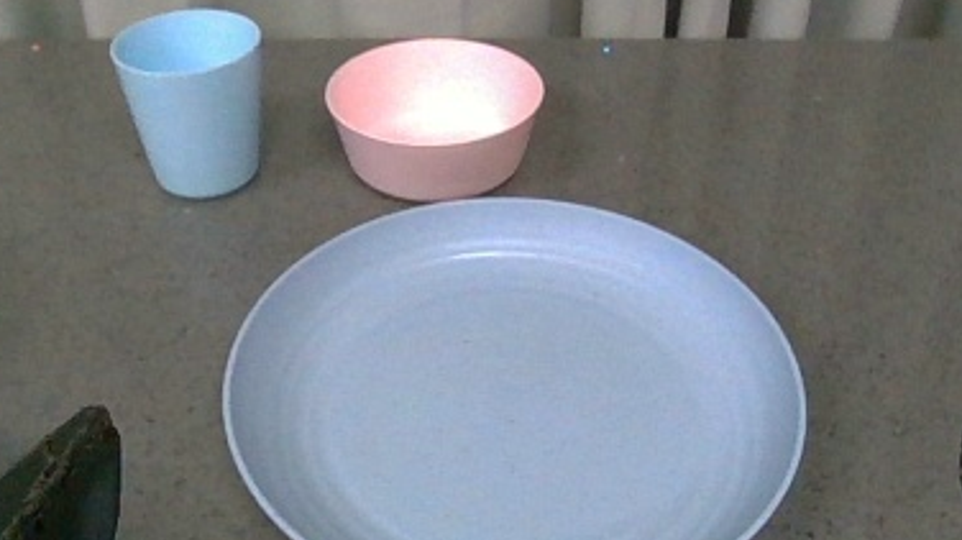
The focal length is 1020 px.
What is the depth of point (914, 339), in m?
0.463
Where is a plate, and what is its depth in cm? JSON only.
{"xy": [512, 408], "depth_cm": 41.6}
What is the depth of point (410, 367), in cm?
43.6
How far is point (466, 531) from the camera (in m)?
0.365
